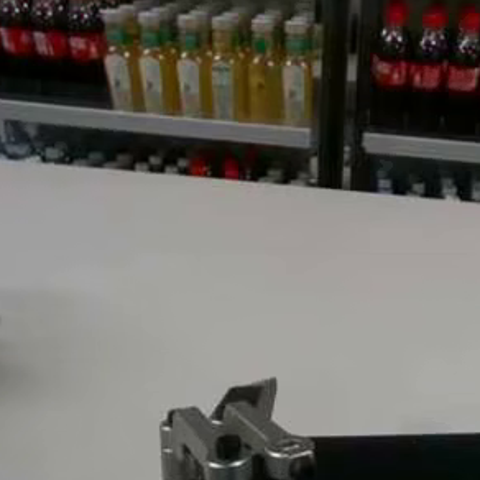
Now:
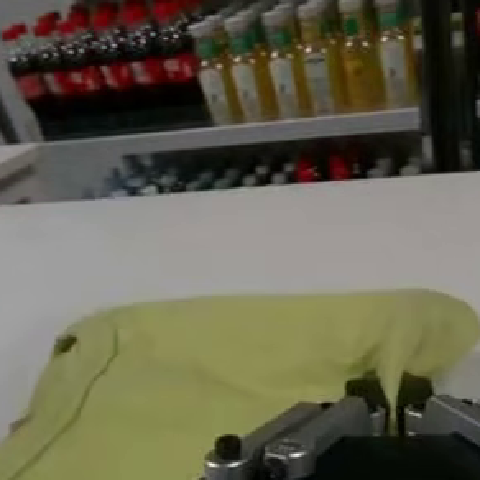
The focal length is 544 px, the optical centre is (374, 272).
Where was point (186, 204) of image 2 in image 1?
[17, 165]
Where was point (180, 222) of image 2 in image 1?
[8, 179]
